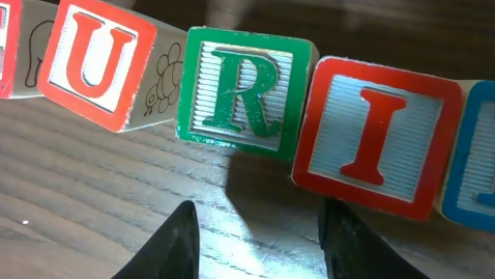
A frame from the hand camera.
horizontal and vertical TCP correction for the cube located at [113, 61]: 3.5 cm left / 4.5 cm up
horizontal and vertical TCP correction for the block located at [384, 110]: 2.8 cm right / 4.1 cm up
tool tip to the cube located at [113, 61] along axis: 1.1 cm
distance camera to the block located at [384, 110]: 7.1 cm
